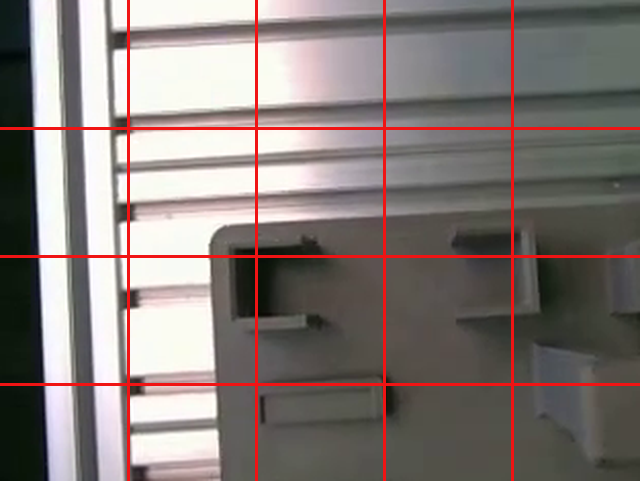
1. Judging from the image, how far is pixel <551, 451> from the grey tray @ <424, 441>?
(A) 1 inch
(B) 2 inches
(B)
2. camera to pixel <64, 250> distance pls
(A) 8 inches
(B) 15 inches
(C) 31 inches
(B)
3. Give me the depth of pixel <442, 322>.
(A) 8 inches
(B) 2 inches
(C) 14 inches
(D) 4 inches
(C)
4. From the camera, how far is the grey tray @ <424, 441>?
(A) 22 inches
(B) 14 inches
(B)
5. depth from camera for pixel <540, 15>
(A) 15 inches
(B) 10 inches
(A)
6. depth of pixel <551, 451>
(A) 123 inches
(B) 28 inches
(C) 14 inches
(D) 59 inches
(C)
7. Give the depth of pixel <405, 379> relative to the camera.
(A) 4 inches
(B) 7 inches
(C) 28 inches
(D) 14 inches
(D)
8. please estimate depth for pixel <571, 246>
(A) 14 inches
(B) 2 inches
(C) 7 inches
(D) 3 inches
(A)
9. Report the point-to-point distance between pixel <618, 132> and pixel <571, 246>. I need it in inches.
2 inches
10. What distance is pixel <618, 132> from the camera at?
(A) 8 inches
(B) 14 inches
(B)
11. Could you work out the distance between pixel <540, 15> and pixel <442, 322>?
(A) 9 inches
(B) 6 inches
(B)
